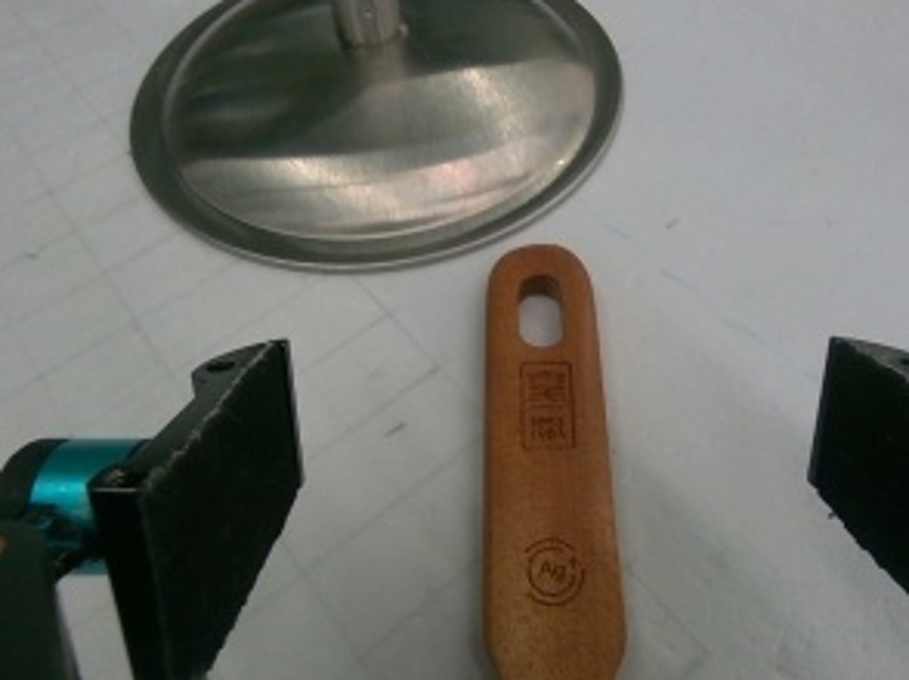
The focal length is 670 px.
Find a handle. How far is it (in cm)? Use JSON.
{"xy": [554, 625], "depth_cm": 11.4}
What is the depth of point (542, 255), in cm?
16.0
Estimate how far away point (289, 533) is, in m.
0.131
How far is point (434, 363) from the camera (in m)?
0.151
